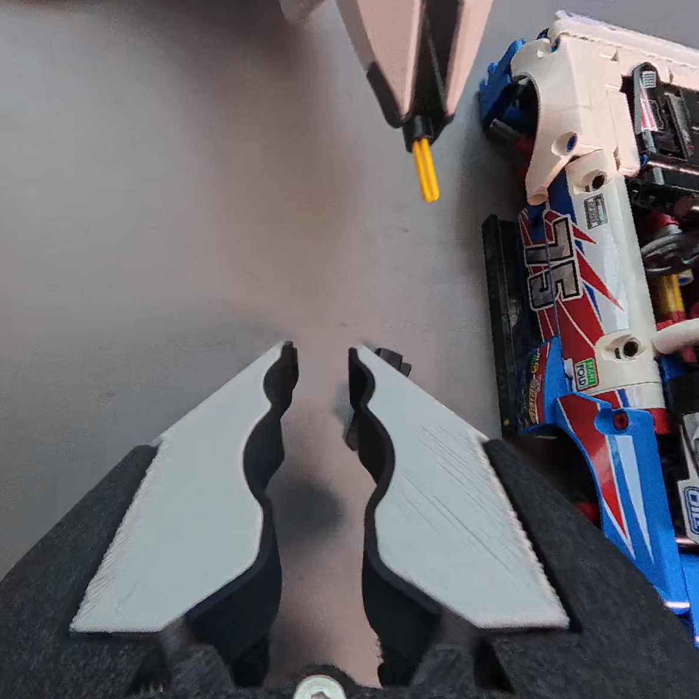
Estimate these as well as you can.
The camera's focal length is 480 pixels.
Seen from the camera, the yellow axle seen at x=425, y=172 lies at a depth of 135 mm.
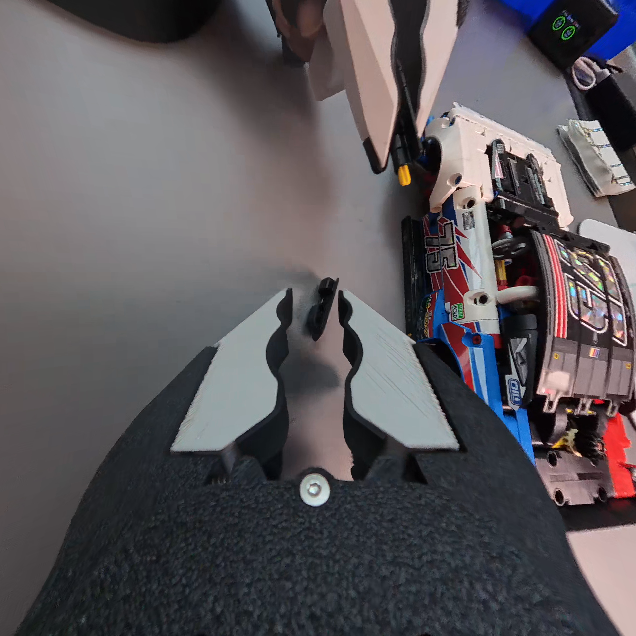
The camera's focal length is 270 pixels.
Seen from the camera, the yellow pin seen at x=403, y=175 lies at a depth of 123 mm.
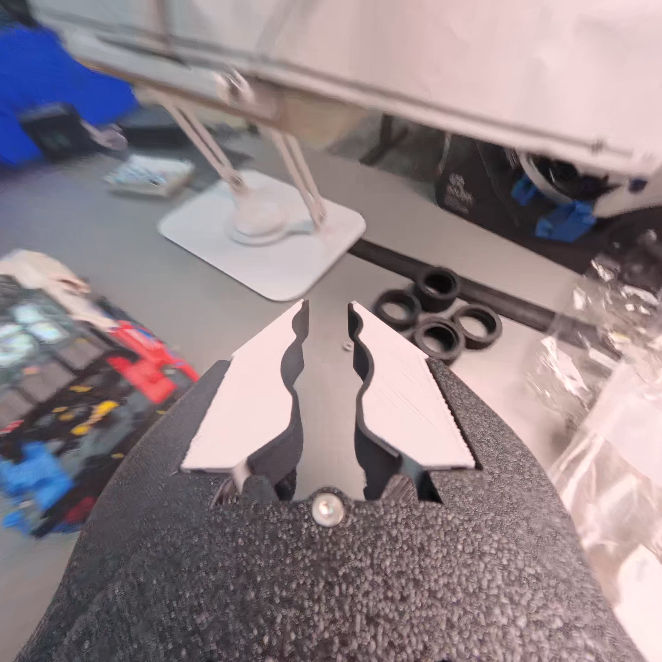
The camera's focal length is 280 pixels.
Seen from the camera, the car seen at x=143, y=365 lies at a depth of 197 mm.
